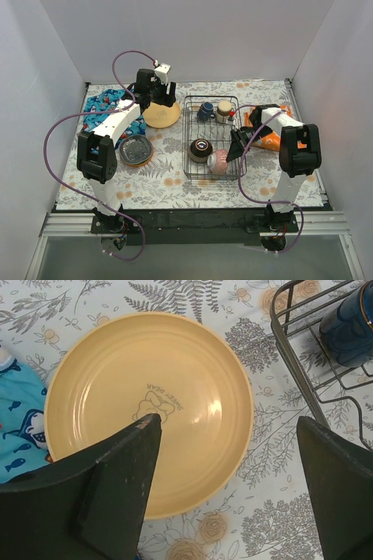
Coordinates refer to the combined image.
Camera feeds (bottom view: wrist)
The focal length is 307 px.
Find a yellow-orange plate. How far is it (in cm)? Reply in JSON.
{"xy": [175, 368], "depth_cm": 32.2}
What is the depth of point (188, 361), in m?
0.32
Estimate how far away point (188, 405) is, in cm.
31.9
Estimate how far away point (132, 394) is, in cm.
31.6
